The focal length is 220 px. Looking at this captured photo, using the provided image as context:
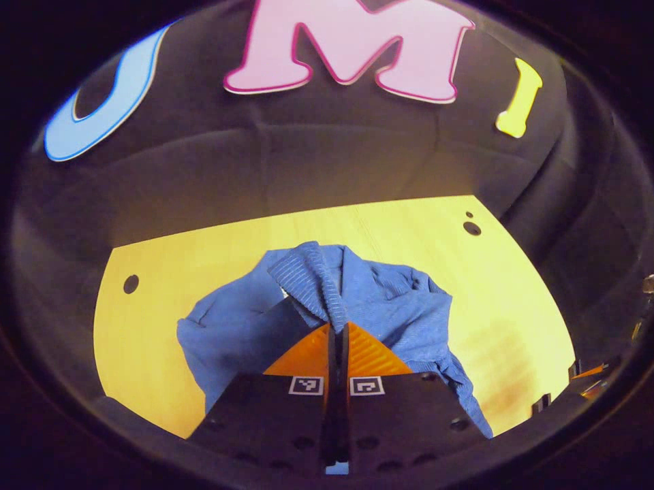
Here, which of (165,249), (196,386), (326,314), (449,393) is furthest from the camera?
(165,249)

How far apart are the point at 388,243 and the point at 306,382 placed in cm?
40.9

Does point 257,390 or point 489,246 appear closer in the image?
point 257,390

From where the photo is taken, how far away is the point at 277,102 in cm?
22.9

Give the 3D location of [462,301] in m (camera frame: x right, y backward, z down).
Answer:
(0.260, -0.349, 0.122)

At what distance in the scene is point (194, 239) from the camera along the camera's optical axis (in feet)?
1.44

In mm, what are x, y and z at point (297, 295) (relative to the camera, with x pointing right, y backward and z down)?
(-22, -157, 42)

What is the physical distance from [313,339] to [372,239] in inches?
14.12

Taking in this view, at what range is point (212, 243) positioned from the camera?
17.14 inches

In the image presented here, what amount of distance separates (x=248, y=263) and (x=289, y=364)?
35.0cm

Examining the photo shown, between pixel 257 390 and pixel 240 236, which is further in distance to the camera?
pixel 240 236

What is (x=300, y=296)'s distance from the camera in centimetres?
15.6

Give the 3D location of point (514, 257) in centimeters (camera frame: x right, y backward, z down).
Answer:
(48.5, -41.2, 3.3)

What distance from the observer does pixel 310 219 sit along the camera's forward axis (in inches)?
18.60

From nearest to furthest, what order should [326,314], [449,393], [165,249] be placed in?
[449,393] < [326,314] < [165,249]

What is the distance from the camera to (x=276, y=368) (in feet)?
0.30

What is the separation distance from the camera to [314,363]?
3.69 inches

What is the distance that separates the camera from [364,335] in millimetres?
123

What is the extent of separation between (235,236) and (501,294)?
0.60 m

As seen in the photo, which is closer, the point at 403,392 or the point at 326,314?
the point at 403,392

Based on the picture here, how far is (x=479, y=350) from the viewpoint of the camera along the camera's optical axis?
0.889 feet

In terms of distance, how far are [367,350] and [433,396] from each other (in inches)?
2.09

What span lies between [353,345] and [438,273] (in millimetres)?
360
